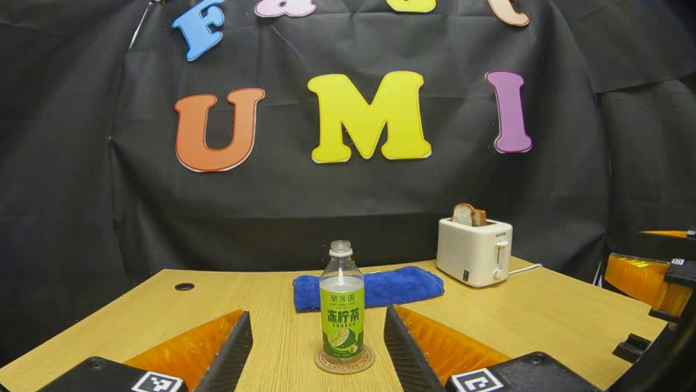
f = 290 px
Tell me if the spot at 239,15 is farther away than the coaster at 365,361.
yes

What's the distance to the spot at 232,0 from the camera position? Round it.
around 74 centimeters

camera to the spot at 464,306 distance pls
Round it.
around 50 centimeters

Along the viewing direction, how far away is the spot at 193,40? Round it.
around 74 centimeters

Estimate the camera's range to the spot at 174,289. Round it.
around 56 centimeters

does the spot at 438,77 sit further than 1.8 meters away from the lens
no

